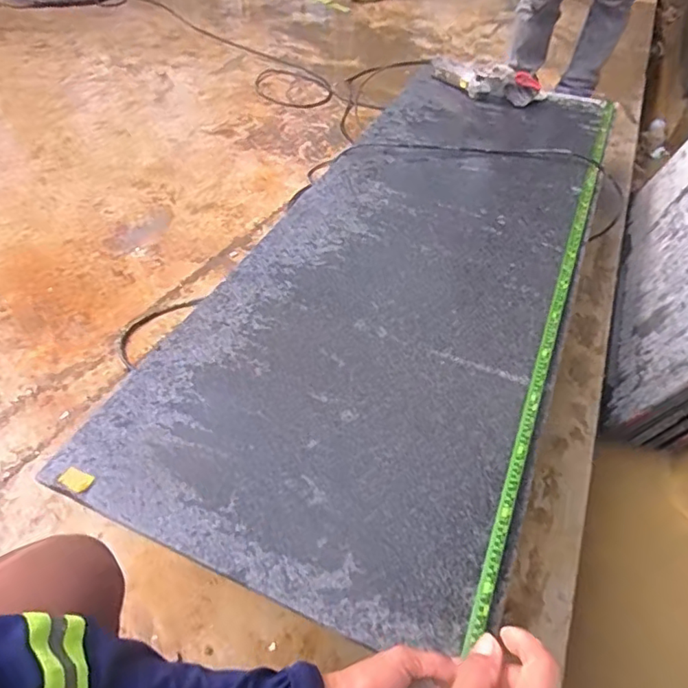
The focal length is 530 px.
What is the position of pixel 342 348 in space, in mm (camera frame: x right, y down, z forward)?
(-2, 7, 859)

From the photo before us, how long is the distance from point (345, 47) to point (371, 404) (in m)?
2.324

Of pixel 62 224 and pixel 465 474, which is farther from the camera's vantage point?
pixel 62 224

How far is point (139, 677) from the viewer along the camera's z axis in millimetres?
403

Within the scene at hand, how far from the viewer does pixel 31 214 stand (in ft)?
4.650

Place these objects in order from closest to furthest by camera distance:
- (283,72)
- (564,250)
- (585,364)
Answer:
(564,250) → (585,364) → (283,72)

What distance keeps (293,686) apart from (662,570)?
35.31 inches

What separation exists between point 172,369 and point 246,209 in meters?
0.789

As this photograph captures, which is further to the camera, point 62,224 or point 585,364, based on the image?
point 62,224

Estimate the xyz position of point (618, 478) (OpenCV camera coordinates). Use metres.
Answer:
(0.627, 0.308, 1.208)

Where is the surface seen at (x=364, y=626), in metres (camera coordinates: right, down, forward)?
(0.023, 0.309, 0.579)

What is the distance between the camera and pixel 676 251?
1.288 m

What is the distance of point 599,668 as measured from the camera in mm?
1002

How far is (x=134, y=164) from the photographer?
1595 millimetres

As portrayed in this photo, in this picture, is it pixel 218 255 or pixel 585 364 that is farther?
pixel 218 255

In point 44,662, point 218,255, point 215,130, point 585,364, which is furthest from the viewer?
point 215,130

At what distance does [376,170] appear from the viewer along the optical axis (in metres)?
1.243

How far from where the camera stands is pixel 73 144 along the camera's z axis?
5.536 ft

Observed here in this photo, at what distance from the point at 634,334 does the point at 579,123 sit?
1.942 feet

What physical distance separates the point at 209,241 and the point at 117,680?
113.3 cm

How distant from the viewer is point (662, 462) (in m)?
1.163

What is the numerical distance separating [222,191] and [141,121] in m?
0.528

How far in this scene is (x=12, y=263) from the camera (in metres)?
1.283
